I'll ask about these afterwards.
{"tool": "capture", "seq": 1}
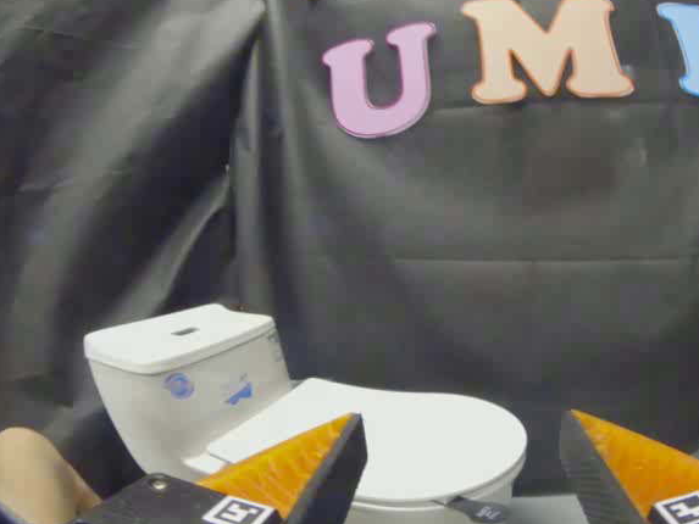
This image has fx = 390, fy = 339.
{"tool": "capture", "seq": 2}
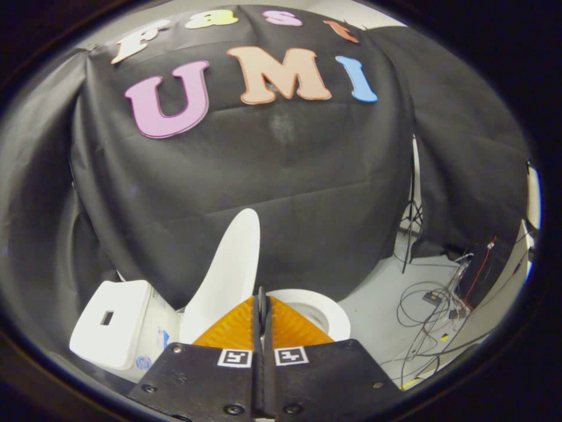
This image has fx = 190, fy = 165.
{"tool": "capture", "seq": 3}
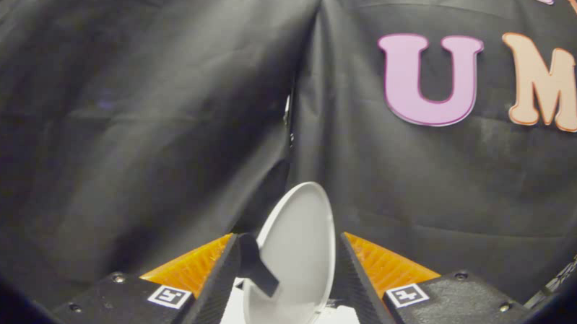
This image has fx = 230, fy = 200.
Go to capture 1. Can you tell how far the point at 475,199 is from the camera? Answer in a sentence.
The depth at the point at 475,199 is 0.727 meters.
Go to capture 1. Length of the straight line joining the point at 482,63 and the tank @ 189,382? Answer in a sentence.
The direct distance between the point at 482,63 and the tank @ 189,382 works out to 0.839 meters.
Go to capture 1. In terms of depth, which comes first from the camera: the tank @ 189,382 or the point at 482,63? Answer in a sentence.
When the tank @ 189,382 and the point at 482,63 are compared by distance to the camera, the closer is the tank @ 189,382.
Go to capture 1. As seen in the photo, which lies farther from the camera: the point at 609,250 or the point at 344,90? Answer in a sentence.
Looking at the point at 609,250 and the point at 344,90, the one further back is the point at 344,90.
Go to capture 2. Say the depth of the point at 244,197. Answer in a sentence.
The point at 244,197 lies at roughly 0.588 meters from the camera.
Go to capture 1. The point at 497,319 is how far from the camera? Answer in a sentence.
The depth of the point at 497,319 is 0.722 meters.
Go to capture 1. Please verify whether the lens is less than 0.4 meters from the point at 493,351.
no
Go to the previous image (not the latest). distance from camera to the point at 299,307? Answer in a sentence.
The point at 299,307 has a depth from the camera of 0.445 meters.
